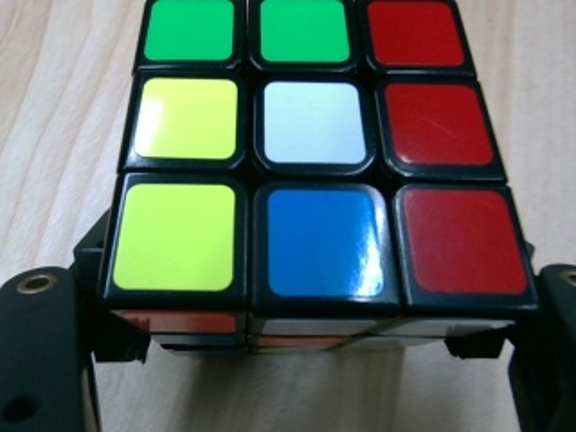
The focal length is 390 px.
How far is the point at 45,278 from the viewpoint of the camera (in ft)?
0.219

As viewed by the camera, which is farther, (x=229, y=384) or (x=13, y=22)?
(x=13, y=22)

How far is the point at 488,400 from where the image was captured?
0.325ft

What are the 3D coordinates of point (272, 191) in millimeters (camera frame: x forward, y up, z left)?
(59, 4, 2)

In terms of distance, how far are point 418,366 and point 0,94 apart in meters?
0.155

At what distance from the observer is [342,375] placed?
0.325ft

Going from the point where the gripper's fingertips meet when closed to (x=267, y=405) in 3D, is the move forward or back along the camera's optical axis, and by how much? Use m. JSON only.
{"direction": "back", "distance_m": 0.018}

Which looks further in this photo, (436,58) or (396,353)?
(396,353)

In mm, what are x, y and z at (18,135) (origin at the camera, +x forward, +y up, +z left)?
(119, 26, 87)

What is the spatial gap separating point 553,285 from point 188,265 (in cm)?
5.8

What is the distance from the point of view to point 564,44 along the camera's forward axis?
0.147 meters

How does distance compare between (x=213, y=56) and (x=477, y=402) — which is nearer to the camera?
(x=213, y=56)

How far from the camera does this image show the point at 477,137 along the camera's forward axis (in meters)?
0.067

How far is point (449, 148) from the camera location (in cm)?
6.5

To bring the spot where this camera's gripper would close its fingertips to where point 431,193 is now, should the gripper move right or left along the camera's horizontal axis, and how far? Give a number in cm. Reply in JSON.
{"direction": "right", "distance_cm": 2.0}

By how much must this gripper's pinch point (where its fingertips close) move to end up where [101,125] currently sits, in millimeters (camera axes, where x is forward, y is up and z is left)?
(9, 36, 62)

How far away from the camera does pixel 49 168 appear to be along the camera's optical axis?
115mm

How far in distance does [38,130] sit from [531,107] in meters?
0.162

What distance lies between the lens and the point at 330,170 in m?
0.061

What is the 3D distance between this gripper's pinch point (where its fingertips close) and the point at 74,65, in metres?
0.098

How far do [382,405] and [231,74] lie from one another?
8.4 cm

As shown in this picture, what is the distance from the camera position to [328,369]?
0.325ft

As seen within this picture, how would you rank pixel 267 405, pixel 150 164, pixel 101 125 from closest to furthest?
pixel 150 164
pixel 267 405
pixel 101 125

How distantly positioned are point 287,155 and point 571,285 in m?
0.050

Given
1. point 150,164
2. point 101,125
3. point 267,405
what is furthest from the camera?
point 101,125

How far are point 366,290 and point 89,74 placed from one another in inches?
4.90

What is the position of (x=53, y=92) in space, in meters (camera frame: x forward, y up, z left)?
(0.126, 0.042, 0.080)
